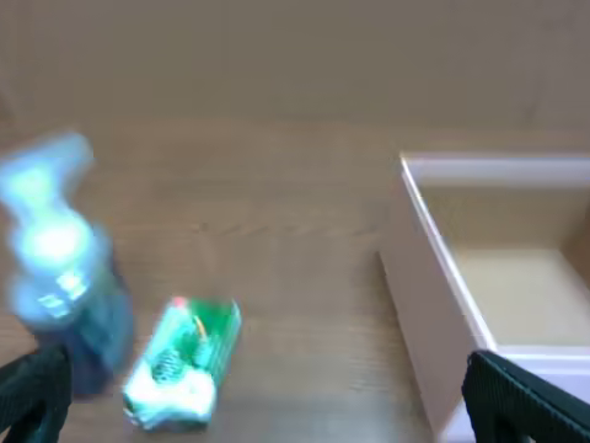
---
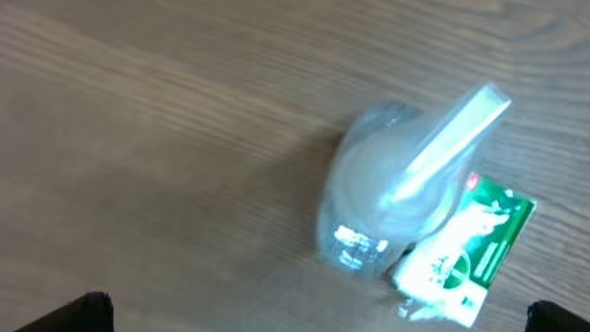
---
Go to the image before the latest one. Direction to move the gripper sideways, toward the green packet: left.
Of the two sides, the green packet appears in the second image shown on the right.
